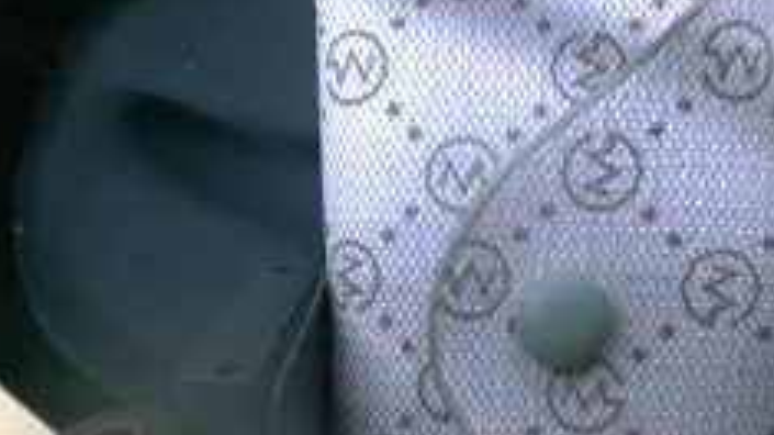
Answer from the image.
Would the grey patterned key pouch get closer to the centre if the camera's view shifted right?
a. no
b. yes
b.
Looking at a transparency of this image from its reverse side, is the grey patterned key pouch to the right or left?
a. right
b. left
b.
